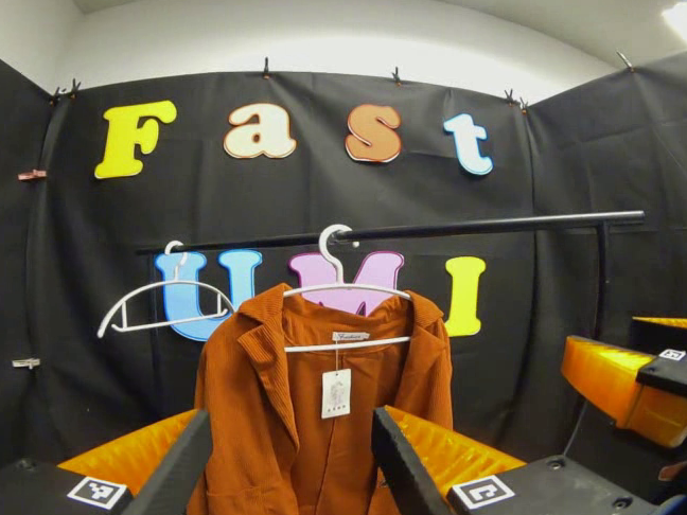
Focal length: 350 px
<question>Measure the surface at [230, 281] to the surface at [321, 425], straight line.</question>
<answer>~0.627 meters</answer>
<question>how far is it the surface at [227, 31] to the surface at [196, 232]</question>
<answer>~1.029 meters</answer>
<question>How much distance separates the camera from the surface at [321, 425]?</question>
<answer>~0.496 meters</answer>
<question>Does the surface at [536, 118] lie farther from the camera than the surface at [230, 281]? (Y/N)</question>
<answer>Y</answer>
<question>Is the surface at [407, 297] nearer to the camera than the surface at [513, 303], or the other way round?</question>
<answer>the surface at [407, 297]</answer>
